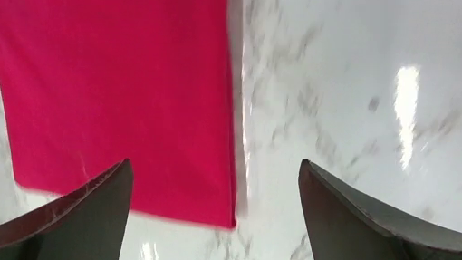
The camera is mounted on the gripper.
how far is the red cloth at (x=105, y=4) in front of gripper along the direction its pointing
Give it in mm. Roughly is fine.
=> Approx. 133 mm.
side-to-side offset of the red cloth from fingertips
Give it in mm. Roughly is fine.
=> 74 mm to the left.
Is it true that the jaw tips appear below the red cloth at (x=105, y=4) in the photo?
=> Yes.
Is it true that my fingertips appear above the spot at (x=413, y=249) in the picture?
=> Yes.
